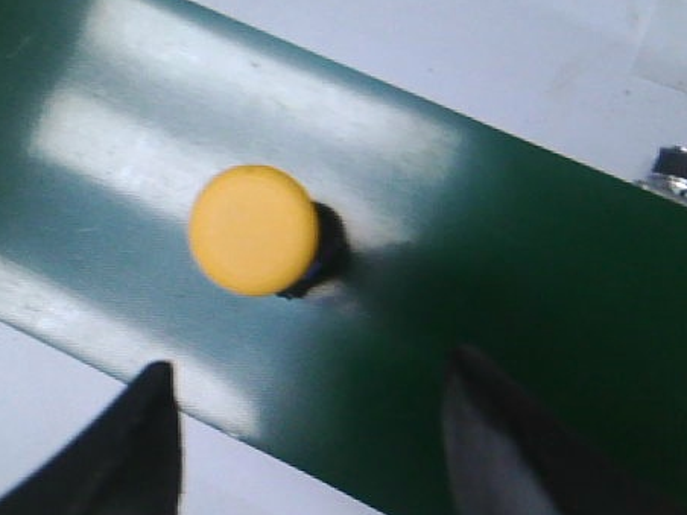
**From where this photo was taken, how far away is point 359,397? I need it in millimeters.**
284 millimeters.

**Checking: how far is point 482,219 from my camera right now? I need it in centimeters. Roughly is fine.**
28 centimeters.

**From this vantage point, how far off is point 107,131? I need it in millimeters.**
292 millimeters.

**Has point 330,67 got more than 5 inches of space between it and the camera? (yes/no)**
Yes.

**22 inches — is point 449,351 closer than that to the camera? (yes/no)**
Yes.

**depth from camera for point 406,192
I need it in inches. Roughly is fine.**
11 inches.

